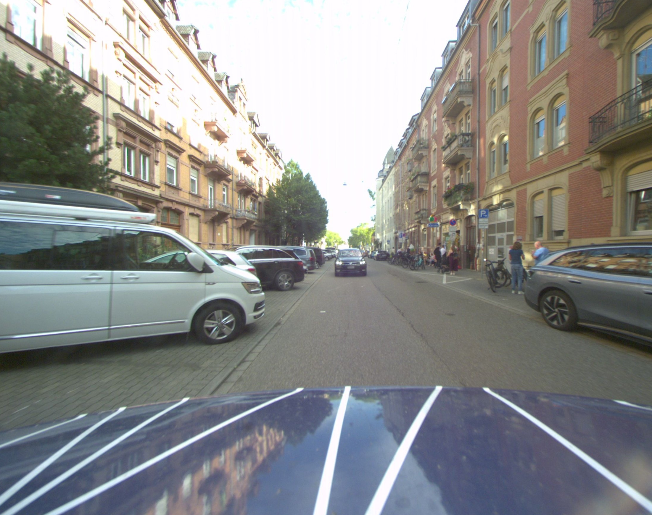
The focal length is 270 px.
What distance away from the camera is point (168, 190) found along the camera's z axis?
18696mm

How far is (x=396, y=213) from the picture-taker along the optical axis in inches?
1688

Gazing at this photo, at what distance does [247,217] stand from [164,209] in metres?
10.9

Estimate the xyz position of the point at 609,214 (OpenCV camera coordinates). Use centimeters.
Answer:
(869, -130, 749)

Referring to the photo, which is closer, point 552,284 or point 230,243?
point 552,284

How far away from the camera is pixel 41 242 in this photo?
3635mm

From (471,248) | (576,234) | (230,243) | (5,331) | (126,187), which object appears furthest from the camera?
(230,243)

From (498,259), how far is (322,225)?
25846mm

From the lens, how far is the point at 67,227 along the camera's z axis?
3760 mm

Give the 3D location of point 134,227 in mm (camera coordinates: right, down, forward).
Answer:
(-2688, -435, 4078)

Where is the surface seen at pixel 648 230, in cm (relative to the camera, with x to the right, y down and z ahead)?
(915, -75, 685)

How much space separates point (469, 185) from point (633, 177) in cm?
992

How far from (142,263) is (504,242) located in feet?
50.8

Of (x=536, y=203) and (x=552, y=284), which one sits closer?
(x=552, y=284)

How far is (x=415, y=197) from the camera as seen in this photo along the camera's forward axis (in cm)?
3038

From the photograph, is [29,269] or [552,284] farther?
[552,284]

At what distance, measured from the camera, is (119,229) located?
158 inches

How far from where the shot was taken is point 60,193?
7701 mm

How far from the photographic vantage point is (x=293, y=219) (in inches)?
1334

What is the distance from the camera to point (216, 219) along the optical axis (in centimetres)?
2534

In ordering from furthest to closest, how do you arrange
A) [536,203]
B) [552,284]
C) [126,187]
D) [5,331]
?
[126,187]
[536,203]
[552,284]
[5,331]

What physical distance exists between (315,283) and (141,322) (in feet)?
31.5

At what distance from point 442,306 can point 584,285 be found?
3.70 meters
